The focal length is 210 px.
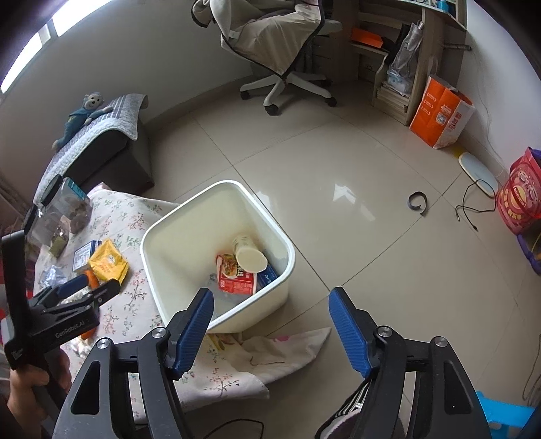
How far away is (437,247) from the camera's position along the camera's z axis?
0.515 meters

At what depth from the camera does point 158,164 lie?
0.885m

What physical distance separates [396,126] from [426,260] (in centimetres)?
73.2

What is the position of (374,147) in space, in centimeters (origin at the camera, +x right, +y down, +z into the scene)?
(43.7, -38.4, 74.8)

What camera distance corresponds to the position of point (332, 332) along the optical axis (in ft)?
1.517

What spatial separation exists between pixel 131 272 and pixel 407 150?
41.66 inches

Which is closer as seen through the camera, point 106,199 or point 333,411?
point 333,411

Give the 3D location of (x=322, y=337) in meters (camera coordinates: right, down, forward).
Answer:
(0.122, 0.239, 0.448)

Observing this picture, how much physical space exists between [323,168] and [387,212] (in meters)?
0.278

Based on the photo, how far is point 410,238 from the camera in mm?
545

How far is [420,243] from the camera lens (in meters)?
0.531

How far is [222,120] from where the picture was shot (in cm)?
98.2

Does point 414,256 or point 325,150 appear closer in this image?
point 414,256

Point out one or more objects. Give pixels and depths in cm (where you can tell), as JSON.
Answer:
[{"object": "white bin", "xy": [286, 267]}, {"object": "orange box", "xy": [440, 115]}, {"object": "plush toy", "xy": [85, 111]}, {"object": "office chair", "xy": [287, 68], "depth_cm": 63.9}, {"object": "red bag", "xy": [521, 196]}, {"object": "paper cup", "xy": [249, 253], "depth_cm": 45.7}]

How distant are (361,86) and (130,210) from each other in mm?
1537

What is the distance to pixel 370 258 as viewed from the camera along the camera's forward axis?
53.8 centimetres

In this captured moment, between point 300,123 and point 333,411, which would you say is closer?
point 333,411

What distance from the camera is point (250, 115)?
0.965 m
